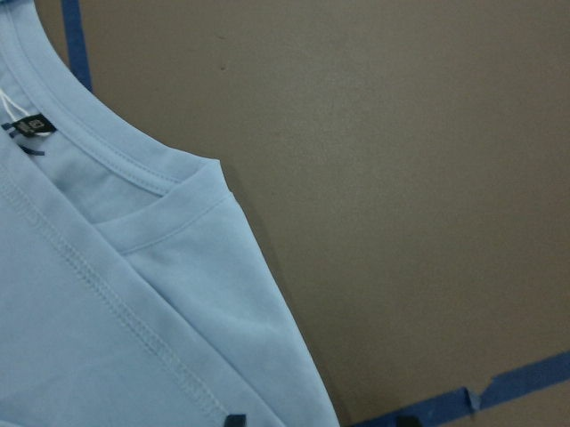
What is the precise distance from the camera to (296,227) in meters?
0.189

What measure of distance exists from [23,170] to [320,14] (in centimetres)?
17.8

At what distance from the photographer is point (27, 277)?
0.600ft

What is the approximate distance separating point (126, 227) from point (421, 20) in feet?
0.638

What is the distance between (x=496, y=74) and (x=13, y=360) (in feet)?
0.875

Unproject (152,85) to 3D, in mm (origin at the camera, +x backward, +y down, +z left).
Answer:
(-220, -67, 71)

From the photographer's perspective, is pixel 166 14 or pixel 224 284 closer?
pixel 224 284

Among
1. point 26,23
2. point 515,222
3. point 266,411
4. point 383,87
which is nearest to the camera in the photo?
point 266,411

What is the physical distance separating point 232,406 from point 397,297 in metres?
0.081

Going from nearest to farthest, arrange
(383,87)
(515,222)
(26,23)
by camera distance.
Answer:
1. (515,222)
2. (383,87)
3. (26,23)

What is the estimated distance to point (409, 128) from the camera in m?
0.207

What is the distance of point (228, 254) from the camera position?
18.4cm

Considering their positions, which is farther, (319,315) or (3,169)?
(3,169)

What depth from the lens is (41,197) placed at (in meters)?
0.197

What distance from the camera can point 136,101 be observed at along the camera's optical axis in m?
0.216

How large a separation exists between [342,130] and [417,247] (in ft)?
0.226

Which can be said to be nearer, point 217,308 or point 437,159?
point 217,308

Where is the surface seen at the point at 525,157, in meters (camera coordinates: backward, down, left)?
(-0.201, -0.027, -0.117)

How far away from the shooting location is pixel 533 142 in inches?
8.00

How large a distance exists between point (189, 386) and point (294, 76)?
15.9 cm

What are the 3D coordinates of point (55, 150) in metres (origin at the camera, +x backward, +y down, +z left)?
(-0.206, -0.031, 0.115)

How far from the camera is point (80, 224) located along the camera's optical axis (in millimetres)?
191

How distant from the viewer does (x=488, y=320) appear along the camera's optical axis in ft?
0.565
